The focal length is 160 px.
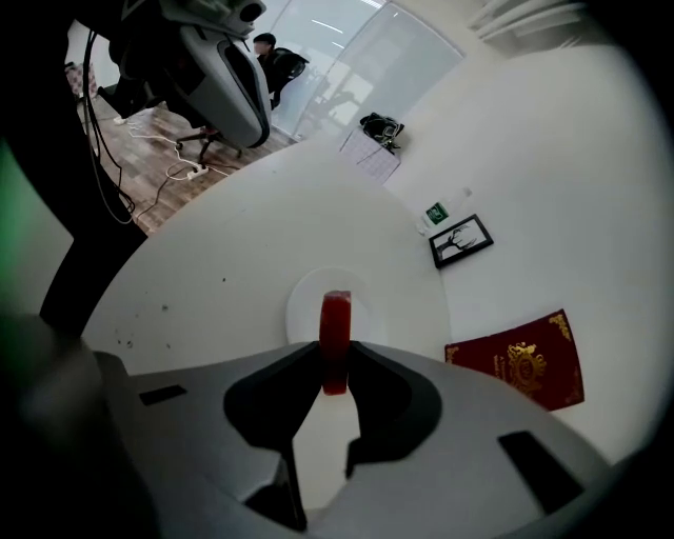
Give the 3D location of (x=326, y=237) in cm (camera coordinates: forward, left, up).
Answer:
(25.6, 2.0, 4.6)

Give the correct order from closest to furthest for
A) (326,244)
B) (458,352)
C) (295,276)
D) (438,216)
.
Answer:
(295,276)
(326,244)
(458,352)
(438,216)

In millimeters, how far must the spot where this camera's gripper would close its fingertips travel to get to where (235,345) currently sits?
94

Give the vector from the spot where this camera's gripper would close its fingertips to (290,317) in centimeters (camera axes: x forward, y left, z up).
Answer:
(5.2, 4.4, -0.1)

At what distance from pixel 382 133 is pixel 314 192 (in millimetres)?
1703

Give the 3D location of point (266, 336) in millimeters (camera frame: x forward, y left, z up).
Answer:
(144, 72, -71)

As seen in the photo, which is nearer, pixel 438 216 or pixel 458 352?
pixel 458 352

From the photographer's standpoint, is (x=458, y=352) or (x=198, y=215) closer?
(x=198, y=215)

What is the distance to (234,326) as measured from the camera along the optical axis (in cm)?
13.1

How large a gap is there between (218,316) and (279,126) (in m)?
2.815

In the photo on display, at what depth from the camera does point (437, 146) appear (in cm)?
92.9

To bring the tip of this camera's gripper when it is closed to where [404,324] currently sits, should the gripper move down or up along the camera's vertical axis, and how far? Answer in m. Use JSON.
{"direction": "down", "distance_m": 0.056}

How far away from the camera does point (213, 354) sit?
0.110 m

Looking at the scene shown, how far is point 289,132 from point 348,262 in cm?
263.3

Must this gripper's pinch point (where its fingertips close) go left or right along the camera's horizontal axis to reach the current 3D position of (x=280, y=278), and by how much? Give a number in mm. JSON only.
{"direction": "left", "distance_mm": 62}

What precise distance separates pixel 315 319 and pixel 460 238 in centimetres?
56.5

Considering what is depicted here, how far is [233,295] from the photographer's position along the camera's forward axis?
0.143 metres

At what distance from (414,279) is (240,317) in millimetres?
362

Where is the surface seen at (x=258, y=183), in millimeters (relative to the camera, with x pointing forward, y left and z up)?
(223, 129, 132)

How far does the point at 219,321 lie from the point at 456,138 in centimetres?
143.7

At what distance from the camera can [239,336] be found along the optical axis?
5.12 inches

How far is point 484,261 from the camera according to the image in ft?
1.224

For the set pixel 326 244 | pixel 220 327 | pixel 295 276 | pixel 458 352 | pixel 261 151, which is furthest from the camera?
pixel 261 151

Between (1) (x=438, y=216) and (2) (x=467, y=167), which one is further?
(2) (x=467, y=167)

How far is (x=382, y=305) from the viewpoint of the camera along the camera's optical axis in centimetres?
25.9

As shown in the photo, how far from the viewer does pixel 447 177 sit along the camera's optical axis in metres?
0.704

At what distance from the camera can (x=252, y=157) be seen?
1.273 metres
